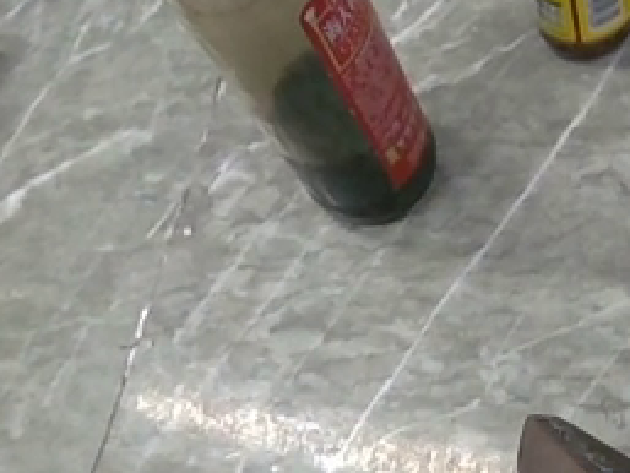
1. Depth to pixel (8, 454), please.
47.9cm.
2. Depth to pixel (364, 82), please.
37.5cm.
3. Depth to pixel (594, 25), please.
43.6cm.
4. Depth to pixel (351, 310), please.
44.7cm.
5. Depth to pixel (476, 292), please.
42.9cm.
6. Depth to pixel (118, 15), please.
58.5cm.
